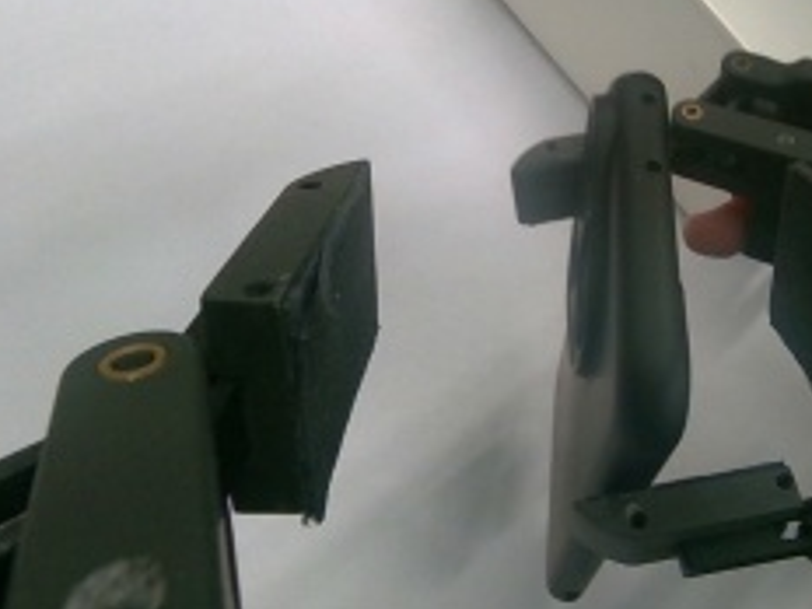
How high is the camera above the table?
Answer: 0.272 metres
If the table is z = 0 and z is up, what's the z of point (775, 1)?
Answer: 0.071 metres
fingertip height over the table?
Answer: 0.187 metres
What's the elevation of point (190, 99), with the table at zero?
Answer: 0.000 metres
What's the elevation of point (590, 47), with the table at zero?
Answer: 0.029 metres
